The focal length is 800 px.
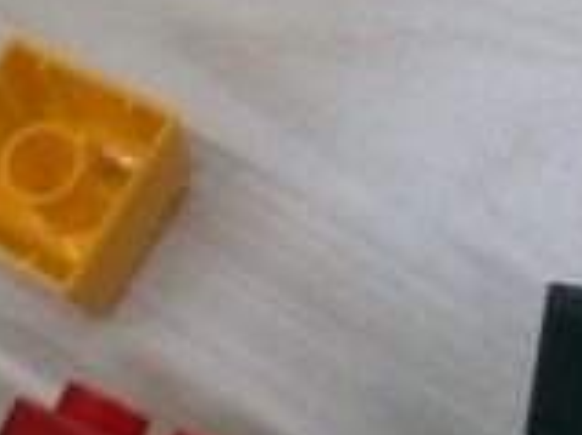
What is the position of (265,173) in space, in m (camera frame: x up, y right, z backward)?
(0.007, -0.005, -0.140)

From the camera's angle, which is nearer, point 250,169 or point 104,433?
point 104,433

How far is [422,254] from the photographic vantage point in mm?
135

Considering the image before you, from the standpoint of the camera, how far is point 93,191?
12.0 cm

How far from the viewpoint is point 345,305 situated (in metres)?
0.132

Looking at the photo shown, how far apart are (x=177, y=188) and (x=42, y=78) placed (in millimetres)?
28

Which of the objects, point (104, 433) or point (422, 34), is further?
point (422, 34)

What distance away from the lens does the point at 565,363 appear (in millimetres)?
90

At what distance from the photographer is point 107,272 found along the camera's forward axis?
12.0 cm

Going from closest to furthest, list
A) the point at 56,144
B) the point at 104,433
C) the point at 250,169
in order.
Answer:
the point at 104,433, the point at 56,144, the point at 250,169

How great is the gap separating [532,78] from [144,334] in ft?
0.260

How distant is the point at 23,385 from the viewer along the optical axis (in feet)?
0.418

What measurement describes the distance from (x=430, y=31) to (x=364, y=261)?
44 millimetres

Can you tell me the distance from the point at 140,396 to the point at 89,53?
66 mm

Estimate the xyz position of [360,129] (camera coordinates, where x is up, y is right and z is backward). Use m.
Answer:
(0.015, 0.011, -0.142)

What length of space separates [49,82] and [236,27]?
4.0 cm

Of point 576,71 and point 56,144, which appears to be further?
point 576,71

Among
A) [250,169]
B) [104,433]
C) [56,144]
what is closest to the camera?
[104,433]

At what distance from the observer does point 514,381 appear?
0.128m

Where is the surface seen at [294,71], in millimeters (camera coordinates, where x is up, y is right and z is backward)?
(26, 0, -146)

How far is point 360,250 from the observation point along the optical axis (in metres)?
0.135

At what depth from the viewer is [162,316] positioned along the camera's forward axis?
5.18 inches
